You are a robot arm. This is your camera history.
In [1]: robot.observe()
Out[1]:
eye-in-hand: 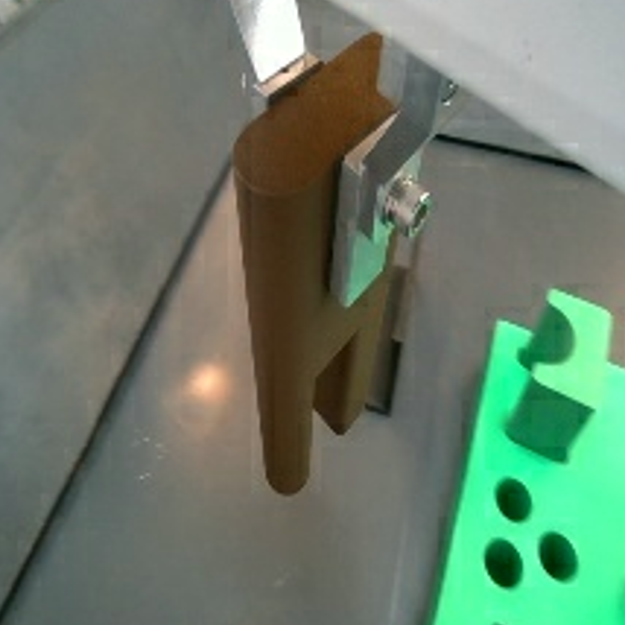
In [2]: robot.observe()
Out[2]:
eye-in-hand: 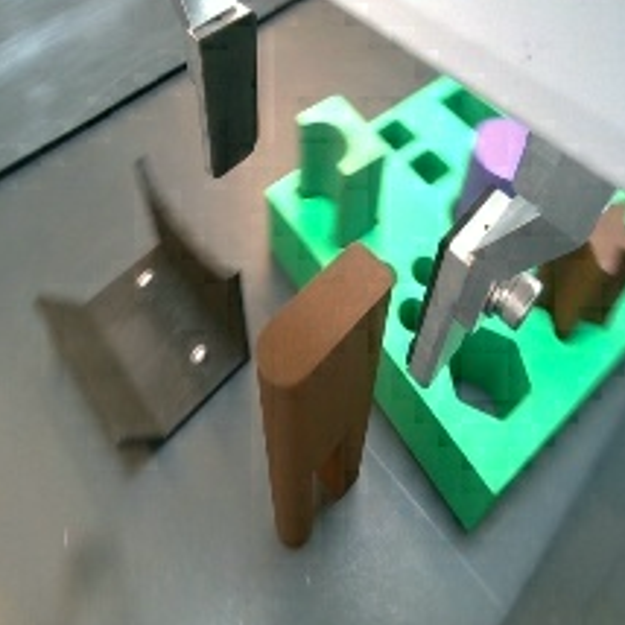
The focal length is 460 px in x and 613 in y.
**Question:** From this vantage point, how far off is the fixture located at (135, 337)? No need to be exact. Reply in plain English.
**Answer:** The fixture located at (135, 337) is at a depth of 35 cm.

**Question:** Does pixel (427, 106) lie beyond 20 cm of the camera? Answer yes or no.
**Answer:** Yes

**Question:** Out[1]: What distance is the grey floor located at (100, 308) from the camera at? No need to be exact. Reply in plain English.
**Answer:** From the lens, the grey floor located at (100, 308) is about 38 cm away.

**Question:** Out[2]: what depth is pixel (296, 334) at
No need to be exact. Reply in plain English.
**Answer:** The camera depth at pixel (296, 334) is 17 cm.

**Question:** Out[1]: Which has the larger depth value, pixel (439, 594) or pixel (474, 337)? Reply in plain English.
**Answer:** When pixel (439, 594) and pixel (474, 337) are compared by camera distance, the farther is pixel (474, 337).

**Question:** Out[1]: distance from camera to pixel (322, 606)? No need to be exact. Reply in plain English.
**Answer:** From the lens, pixel (322, 606) is about 30 cm away.

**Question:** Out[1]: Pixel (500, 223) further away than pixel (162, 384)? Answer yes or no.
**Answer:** Yes

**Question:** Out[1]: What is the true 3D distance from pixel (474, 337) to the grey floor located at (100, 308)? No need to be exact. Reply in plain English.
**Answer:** The estimated distance from the grey floor located at (100, 308) to pixel (474, 337) is 32 cm.

